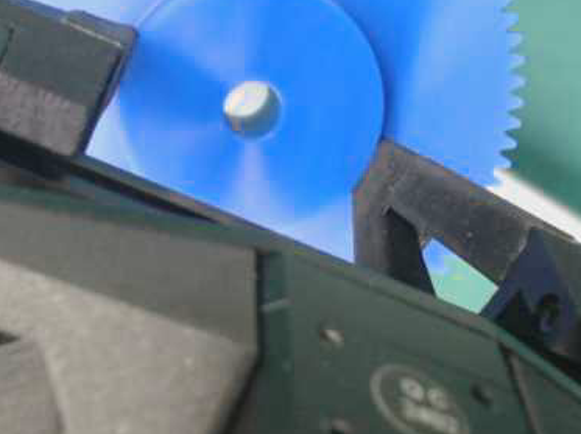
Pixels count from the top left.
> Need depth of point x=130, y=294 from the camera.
roughly 9.2 centimetres
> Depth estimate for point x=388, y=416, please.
roughly 9.0 centimetres
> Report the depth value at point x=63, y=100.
roughly 12.2 centimetres
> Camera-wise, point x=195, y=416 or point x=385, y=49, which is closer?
point x=195, y=416
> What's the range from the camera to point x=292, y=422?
roughly 8.3 centimetres
